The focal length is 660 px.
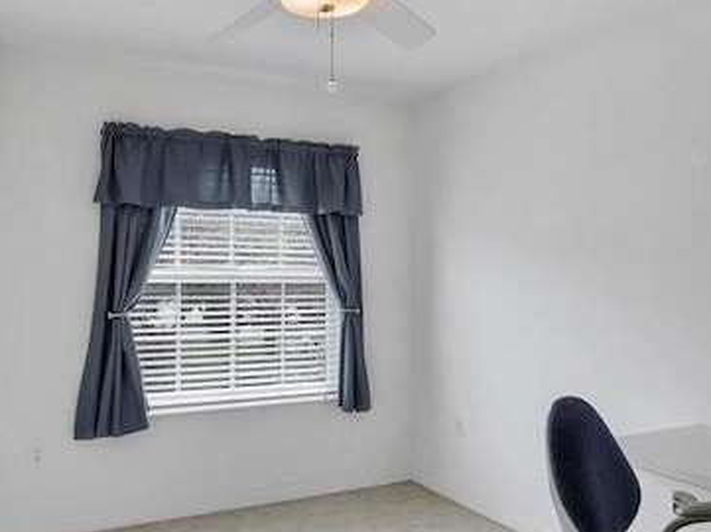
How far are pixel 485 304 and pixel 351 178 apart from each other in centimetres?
117

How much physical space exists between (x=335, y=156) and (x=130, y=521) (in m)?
2.48

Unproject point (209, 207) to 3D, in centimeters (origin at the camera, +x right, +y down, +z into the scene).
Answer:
(-85, -33, 386)

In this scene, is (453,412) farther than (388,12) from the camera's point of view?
Yes

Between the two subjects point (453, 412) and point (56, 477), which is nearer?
point (56, 477)

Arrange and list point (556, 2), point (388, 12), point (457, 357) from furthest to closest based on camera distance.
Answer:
1. point (457, 357)
2. point (556, 2)
3. point (388, 12)

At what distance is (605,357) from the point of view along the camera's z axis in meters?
3.14

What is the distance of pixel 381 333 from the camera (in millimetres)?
4444

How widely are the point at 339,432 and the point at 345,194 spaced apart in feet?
5.07

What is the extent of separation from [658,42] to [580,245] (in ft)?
3.17

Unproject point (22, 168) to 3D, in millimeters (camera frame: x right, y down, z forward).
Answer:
(-1741, -506, 3447)

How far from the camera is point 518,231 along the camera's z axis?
12.0 feet

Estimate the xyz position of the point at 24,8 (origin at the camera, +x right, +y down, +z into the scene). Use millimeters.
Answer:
(-1459, -1128, 2937)

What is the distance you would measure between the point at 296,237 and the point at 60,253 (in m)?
1.40

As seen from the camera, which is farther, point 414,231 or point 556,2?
point 414,231

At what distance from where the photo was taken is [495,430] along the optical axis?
3779 mm

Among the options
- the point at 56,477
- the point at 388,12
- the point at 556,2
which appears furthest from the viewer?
the point at 56,477

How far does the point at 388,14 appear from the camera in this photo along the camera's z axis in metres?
2.37

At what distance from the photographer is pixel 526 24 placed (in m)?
3.15

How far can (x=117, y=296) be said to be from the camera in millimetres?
3572

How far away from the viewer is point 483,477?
385 centimetres

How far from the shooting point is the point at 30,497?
11.2 ft

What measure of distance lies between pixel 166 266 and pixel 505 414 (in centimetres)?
212
